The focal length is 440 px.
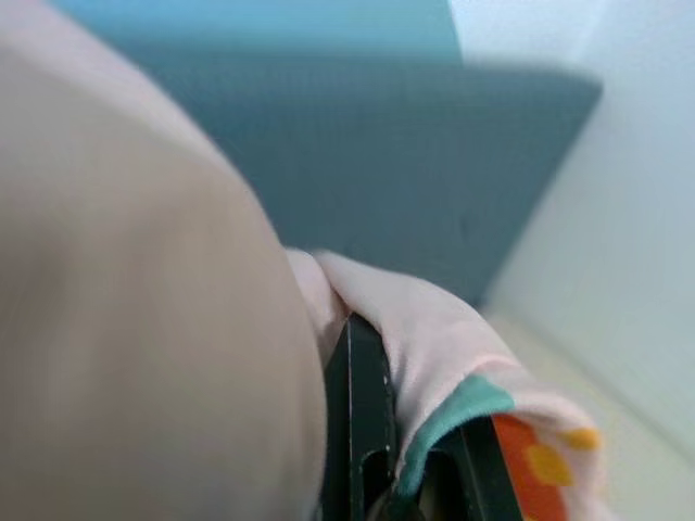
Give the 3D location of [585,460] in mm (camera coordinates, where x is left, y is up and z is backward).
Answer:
(-42, -36, -77)

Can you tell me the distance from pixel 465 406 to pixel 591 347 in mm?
931

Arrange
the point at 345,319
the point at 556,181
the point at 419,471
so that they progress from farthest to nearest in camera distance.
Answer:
the point at 556,181, the point at 345,319, the point at 419,471

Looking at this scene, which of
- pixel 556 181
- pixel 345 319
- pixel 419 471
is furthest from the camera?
pixel 556 181

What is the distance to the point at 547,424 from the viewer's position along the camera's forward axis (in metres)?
0.08

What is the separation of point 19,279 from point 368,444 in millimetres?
96

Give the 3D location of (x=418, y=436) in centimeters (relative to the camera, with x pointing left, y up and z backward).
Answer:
(-1.1, -2.9, -6.9)

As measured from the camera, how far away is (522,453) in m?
0.08

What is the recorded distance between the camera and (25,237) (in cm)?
10.4

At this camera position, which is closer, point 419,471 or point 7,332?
point 419,471

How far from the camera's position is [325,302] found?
0.344ft

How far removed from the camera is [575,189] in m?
0.81

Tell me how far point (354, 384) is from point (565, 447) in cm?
4.0

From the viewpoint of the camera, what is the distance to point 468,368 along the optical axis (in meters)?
0.08

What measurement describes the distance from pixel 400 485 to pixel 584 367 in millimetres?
966

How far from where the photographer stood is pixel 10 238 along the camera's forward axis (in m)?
0.10

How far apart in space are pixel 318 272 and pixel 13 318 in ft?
0.25

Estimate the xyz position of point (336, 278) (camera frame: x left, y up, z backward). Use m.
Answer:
(0.003, -0.006, -0.113)

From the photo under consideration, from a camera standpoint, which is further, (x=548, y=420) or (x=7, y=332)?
(x=7, y=332)

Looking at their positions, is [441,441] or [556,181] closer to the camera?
[441,441]

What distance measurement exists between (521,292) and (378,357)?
929 millimetres

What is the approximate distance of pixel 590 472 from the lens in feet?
0.25

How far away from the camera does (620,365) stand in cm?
84.0
